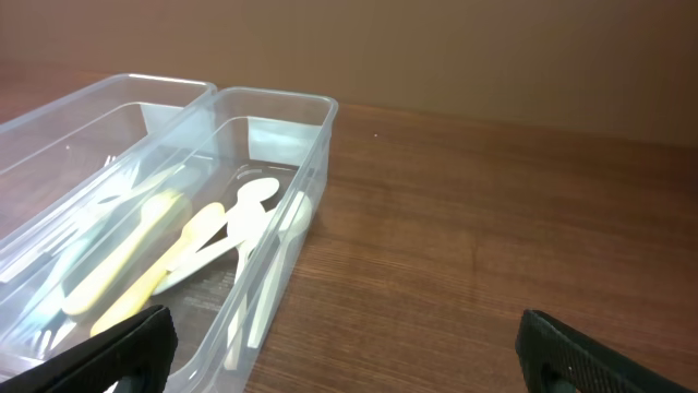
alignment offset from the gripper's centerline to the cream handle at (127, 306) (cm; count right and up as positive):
-16.1, -10.9
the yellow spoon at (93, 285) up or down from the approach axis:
down
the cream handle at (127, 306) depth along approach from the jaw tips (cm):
12.7
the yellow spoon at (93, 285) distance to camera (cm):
28.6
